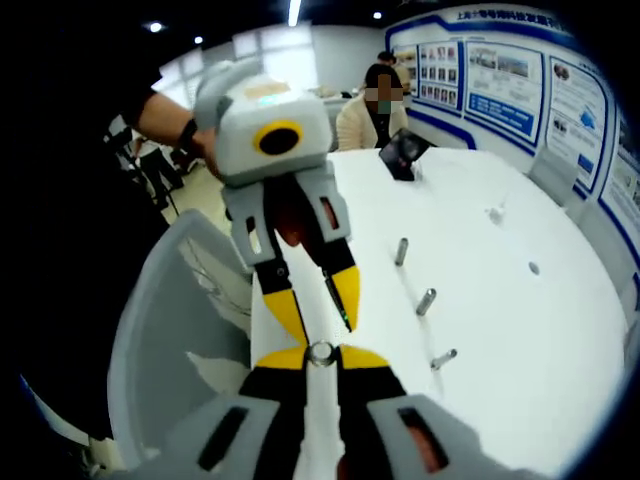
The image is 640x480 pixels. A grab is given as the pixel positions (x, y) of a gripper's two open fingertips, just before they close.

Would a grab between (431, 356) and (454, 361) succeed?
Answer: Yes

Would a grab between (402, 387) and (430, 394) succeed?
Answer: No

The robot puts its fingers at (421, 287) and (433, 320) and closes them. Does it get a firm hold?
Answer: Yes

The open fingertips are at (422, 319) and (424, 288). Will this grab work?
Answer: Yes

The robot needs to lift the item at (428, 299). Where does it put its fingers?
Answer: [[412, 313], [437, 294]]

